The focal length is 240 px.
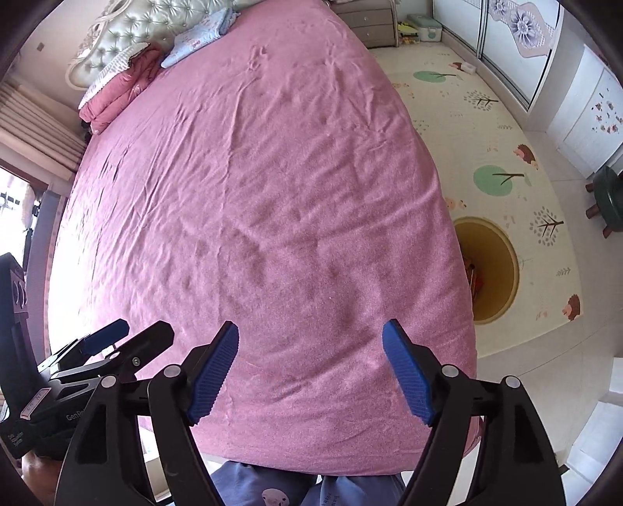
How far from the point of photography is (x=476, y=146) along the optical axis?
0.810 meters

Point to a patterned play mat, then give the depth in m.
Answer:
(487,129), 0.805 m

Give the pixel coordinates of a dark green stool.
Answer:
[609, 199]

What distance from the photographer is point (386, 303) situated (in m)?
0.310

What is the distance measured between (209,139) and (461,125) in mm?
1101

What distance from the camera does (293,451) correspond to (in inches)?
10.67

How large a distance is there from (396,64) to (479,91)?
1.765 ft

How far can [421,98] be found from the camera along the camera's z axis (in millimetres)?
936

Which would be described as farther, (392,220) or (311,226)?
(311,226)

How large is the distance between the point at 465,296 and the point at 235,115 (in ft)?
2.011

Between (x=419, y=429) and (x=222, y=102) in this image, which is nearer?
(x=419, y=429)

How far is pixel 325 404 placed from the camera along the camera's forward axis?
0.289m

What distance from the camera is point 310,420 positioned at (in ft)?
0.940

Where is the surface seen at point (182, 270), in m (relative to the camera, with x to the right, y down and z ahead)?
(-0.255, 0.018, 0.431)

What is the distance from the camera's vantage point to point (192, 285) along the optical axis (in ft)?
1.355

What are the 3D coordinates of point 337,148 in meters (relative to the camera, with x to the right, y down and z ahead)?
(0.049, -0.201, 0.392)

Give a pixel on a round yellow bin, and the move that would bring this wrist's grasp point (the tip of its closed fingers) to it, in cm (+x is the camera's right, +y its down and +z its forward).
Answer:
(495, 269), offset (56.9, -1.3, 44.5)

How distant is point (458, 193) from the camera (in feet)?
2.627

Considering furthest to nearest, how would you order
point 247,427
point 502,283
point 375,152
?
point 502,283
point 375,152
point 247,427

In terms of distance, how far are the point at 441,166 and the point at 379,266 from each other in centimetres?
80.0
